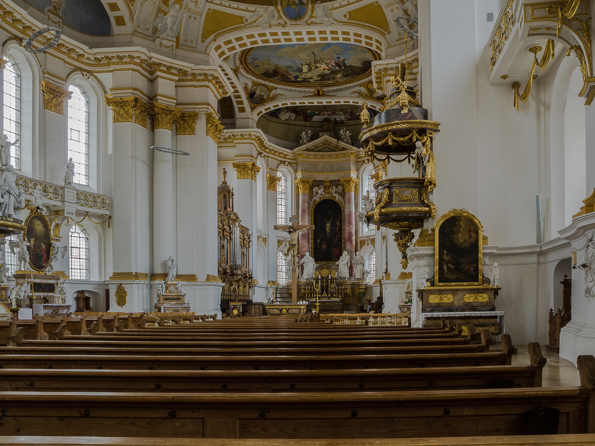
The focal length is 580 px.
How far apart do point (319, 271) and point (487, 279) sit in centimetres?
2051

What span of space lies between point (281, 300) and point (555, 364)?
74.4 ft

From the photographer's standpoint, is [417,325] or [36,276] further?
[36,276]

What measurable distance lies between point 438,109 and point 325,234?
2037 centimetres

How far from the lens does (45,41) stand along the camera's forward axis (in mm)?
17314

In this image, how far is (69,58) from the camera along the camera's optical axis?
18483 mm

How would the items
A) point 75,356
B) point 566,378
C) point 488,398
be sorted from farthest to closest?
point 566,378
point 75,356
point 488,398

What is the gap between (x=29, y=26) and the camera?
16.5 metres

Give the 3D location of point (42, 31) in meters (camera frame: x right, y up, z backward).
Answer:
(-5.89, 4.42, -13.59)

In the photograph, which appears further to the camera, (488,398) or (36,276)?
(36,276)

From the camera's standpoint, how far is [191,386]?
10.8ft

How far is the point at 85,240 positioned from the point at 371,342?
51.0 ft

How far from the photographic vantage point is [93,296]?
18.9 metres

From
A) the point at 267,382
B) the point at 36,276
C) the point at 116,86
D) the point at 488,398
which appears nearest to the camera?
the point at 488,398

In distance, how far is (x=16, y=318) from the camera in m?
10.6

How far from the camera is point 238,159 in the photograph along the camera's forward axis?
1079 inches

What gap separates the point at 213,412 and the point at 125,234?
17.1 m

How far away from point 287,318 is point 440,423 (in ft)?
48.3

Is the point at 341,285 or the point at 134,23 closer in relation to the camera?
the point at 134,23

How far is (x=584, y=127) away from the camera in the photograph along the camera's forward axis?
10.1 m

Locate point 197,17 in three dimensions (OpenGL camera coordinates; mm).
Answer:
(-3564, 7329, -20833)

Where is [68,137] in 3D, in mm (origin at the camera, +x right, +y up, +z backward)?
(-7238, 2704, -18706)

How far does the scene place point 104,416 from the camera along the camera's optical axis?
2.64 m
